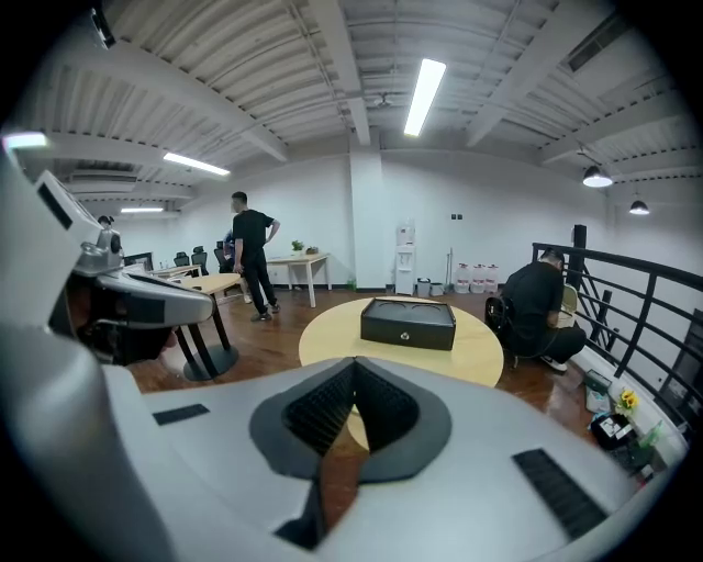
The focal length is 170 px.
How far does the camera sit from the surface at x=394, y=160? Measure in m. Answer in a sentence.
The camera is separated from the surface at x=394, y=160 by 2.59 m.

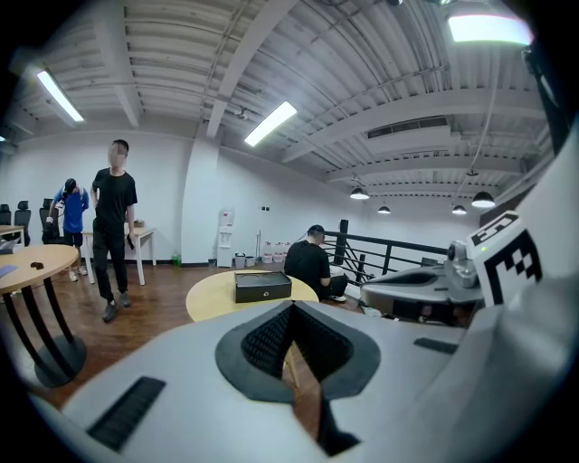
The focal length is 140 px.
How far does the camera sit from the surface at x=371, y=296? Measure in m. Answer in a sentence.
The camera is separated from the surface at x=371, y=296 by 0.14 m.

